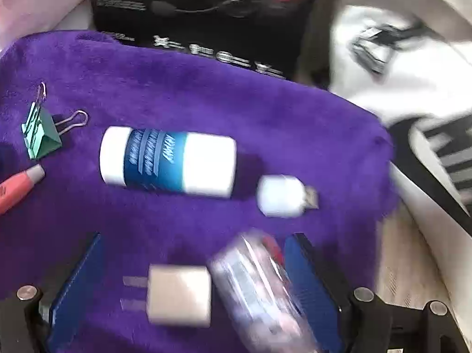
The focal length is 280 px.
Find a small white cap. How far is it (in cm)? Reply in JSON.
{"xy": [284, 197], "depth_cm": 15.7}
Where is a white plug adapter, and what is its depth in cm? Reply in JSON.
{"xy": [180, 294], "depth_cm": 12.1}
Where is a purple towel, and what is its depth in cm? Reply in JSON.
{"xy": [190, 88], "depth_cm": 21.1}
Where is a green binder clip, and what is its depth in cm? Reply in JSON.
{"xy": [42, 132], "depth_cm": 17.9}
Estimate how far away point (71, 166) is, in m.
0.19
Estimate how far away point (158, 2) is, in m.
0.22
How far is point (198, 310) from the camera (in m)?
0.12
